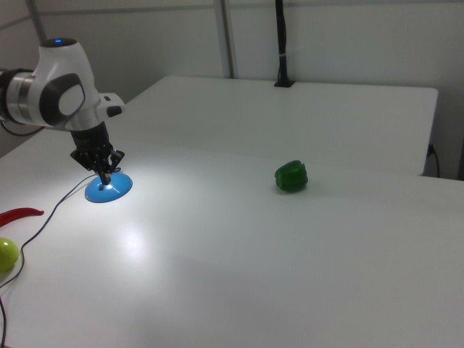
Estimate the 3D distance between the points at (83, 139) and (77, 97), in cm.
13.3
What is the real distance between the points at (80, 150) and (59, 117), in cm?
20.6
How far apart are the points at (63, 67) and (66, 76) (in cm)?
1.7
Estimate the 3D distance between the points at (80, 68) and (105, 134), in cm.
16.7
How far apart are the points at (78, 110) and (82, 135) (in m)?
0.065
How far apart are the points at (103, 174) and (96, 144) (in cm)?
10.1
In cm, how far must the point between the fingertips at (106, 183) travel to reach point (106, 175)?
3.2
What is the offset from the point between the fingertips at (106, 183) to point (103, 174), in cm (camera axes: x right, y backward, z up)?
0.1, 3.4, 2.1
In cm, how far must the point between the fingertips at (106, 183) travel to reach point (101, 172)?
4.4
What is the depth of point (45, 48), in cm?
81.7
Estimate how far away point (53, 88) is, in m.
0.787
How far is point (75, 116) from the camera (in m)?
0.899
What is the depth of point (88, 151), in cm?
99.8
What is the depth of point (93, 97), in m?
0.903
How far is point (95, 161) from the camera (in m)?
1.019
